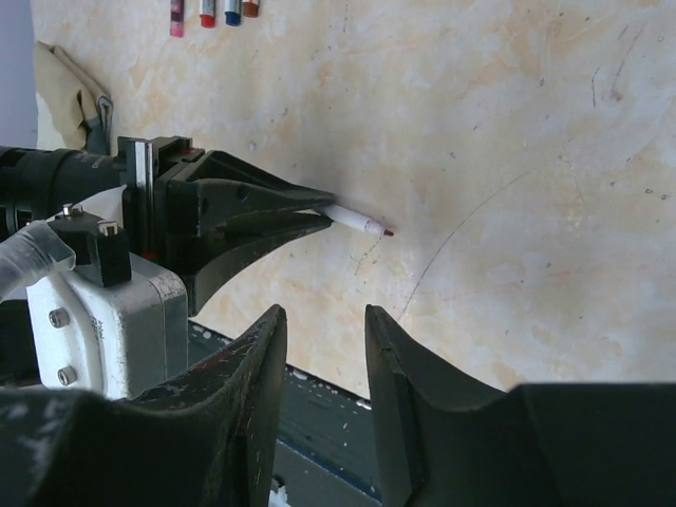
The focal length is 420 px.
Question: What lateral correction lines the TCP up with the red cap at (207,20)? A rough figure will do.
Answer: 10 centimeters left

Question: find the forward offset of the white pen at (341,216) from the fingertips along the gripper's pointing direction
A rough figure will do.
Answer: 11 centimeters

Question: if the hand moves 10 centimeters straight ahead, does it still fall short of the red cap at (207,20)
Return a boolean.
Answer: true

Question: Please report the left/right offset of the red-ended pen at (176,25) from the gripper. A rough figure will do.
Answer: 13 centimeters left

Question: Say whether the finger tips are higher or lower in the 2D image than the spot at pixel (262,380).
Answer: higher

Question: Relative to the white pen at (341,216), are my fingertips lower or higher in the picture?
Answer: lower

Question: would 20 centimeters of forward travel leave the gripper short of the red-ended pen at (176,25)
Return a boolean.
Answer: true

